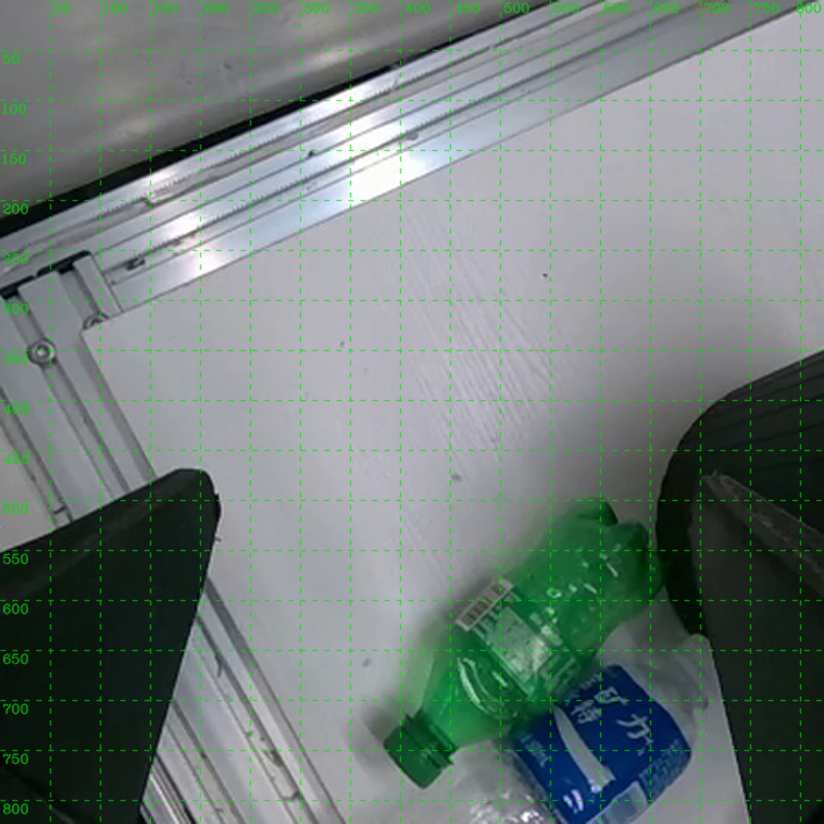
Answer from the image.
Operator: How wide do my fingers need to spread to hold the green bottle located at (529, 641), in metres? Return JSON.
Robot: {"estimate_m": 0.063}
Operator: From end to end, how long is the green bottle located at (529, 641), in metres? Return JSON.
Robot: {"estimate_m": 0.160}
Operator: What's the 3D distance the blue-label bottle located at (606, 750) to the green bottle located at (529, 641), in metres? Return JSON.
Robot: {"estimate_m": 0.062}
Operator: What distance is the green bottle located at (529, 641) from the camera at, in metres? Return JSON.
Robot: {"estimate_m": 0.398}
